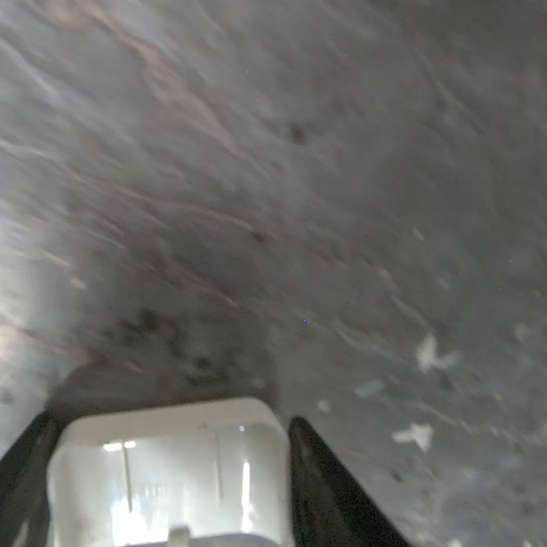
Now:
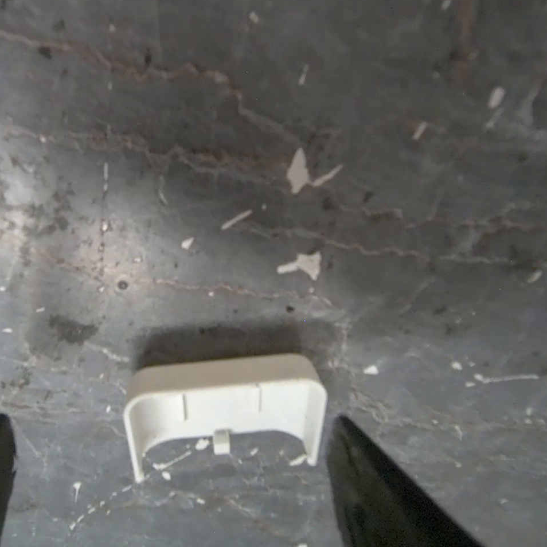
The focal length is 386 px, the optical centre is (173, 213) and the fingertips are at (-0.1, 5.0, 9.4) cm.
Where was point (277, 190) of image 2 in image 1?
[408, 367]
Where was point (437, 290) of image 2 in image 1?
[519, 469]
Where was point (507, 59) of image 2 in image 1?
out of view
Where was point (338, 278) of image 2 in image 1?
[441, 451]
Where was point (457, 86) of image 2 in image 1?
out of view
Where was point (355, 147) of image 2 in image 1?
[472, 339]
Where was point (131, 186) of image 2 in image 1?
[291, 350]
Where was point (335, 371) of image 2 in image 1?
[424, 545]
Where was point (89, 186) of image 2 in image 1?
[256, 345]
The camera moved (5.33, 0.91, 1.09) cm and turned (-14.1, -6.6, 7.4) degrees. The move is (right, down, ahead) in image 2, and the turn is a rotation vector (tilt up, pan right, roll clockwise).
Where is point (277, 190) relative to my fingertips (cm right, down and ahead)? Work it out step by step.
Same point in image 1: (408, 367)
Lens distortion: small
Corrected for the turn = (408, 367) rotated by (14.1, 6.6, -7.4) degrees = (470, 239)
Parallax in x = 470 - 277 = 193 px
Pixels from centre = 470 - 173 = 297 px
Depth = (focal length * move right - pixels from centre * move ahead) / parallax = (386 * 5.33 - 297 * 1.09) / 193 = (2057.38 - 323.73) / 193 = 1733.65 / 193 = 9.0 cm
Right of the camera = (x - centre x) * depth / focal length = (277 - 173) * 9.0 / 386 = 2.4 cm
Down from the camera = (y - centre y) * depth / focal length = (190 - 213) * 9.0 / 386 = -0.5 cm
From the fingertips = (right, down, depth) - fingertips = (2.4, -0.5, 9.0) - (-0.1, 5.0, 9.4) = (2.5, -5.5, -0.4) cm
Between the fingers? no
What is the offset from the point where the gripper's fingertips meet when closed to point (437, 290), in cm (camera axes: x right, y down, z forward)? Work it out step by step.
Same point in image 1: (519, 469)
Lens distortion: small
Corrected for the turn = (519, 469) rotated by (14.1, 6.6, -7.4) degrees = (586, 323)
Parallax in x = 586 - 437 = 149 px
Pixels from centre = 586 - 173 = 413 px
Depth = (focal length * move right - pixels from centre * move ahead) / parallax = (386 * 5.33 - 413 * 1.09) / 149 = (2057.38 - 450.17) / 149 = 1607.21 / 149 = 10.8 cm
Right of the camera ~ 7.4 cm
Down from the camera ~ 2.0 cm
From the fingertips = (right, down, depth) - fingertips = (7.4, 2.0, 10.8) - (-0.1, 5.0, 9.4) = (7.5, -3.0, 1.4) cm
Between the fingers? no
